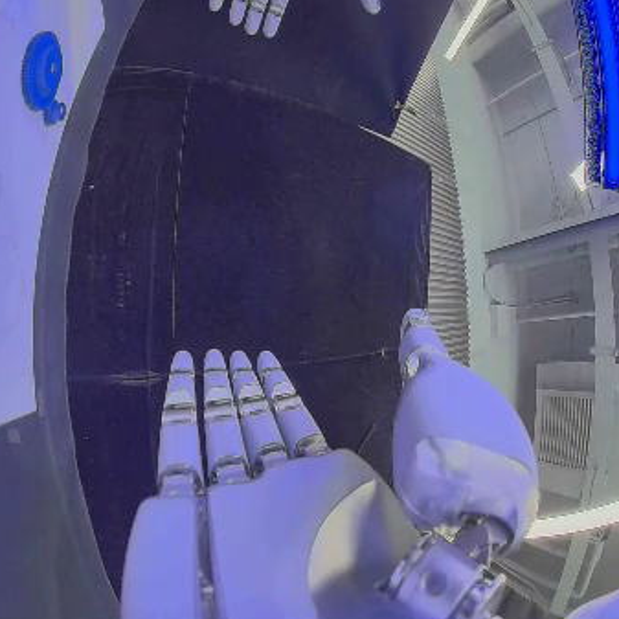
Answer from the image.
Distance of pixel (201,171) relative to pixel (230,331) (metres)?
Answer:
Going straight from pixel (230,331) to pixel (201,171) covers 0.414 m.
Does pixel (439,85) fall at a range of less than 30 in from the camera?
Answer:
no
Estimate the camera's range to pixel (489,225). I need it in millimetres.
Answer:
The camera sees pixel (489,225) at a depth of 1525 mm.
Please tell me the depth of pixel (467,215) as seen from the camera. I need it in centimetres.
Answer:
The estimated depth of pixel (467,215) from the camera is 139.0 cm.
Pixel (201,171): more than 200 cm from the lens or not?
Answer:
no
